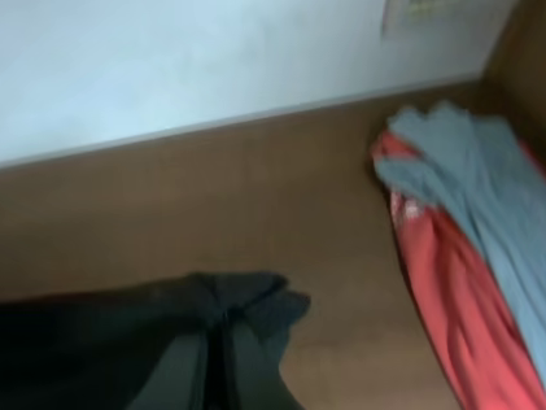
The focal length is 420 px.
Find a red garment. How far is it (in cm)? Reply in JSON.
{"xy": [463, 306], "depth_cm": 49.4}
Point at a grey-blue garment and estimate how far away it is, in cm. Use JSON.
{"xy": [474, 175], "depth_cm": 57.8}
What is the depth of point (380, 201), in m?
0.632
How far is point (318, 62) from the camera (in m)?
0.711
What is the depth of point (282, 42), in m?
0.667
